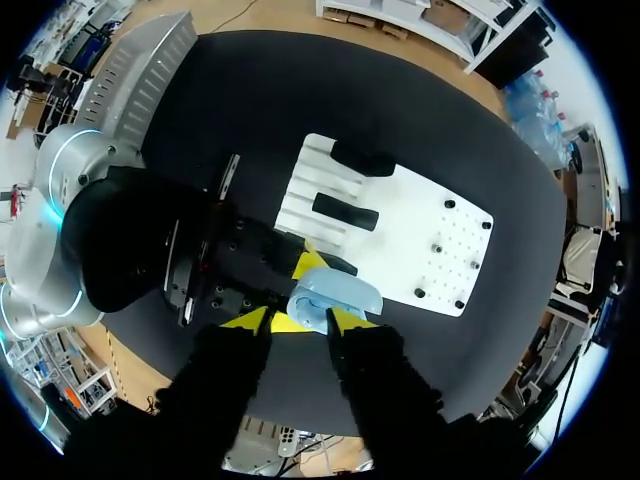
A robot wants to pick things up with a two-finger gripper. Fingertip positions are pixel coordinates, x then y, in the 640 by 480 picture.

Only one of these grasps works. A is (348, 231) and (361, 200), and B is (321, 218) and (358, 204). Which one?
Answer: A

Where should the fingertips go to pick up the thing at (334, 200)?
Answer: [[336, 230], [348, 193]]

